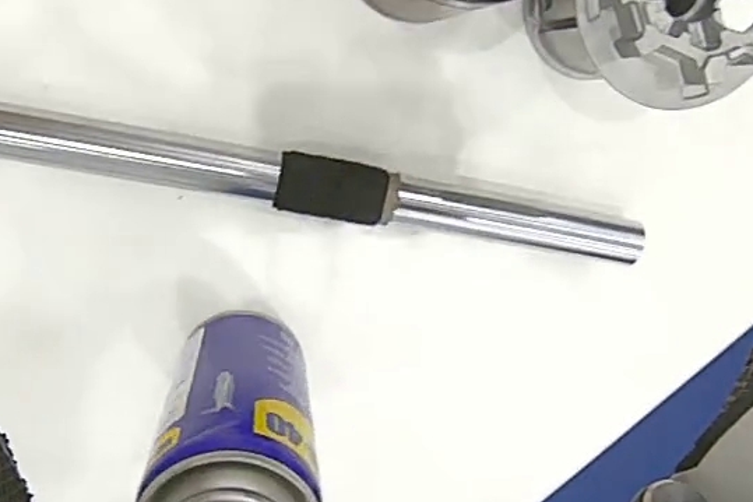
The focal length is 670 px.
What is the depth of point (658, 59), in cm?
15.6
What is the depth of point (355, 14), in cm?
19.8
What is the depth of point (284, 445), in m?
0.16
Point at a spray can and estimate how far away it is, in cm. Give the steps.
Position in the image: (232, 492)
Endpoints: (145, 471), (316, 471)
Size in the image = 316 - 145 = 171 px
Physical size ≈ 3.8 cm
Distance from the camera = focal length * physical size / size in the image = 670 * 3.8 / 171 = 14.9 cm
